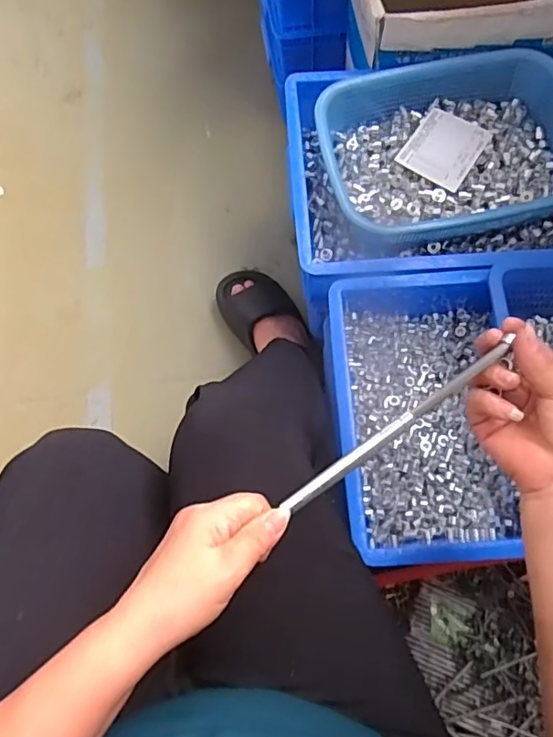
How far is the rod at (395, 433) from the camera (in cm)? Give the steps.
Edges: (285, 510), (513, 342)
Physical span ≈ 20.2 cm
Span in the image = √((513 - 285)² + (510 - 342)²) = 283 px
Focal length ≈ 550 px
Depth = focal length · physical span / span in the image = 550 · 20.2 / 283 = 39.3 cm
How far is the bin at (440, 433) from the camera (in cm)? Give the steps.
Edges: (413, 275), (432, 564)
Physical span ≈ 33.4 cm
Span in the image = √((432 - 413)² + (564 - 275)²) = 290 px
Depth = focal length · physical span / span in the image = 550 · 33.4 / 290 = 63.3 cm
